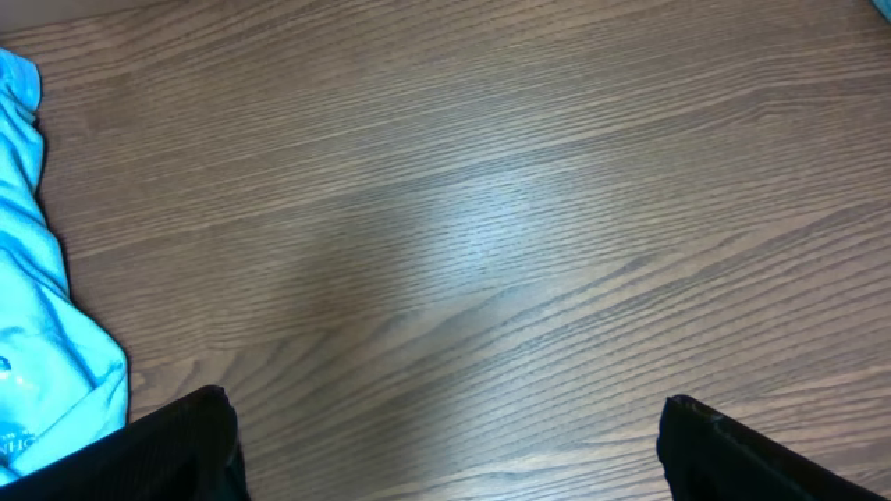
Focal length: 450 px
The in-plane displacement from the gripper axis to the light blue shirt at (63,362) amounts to 10 inches left and 5 inches down.
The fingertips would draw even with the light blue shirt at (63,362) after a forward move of 6 inches.
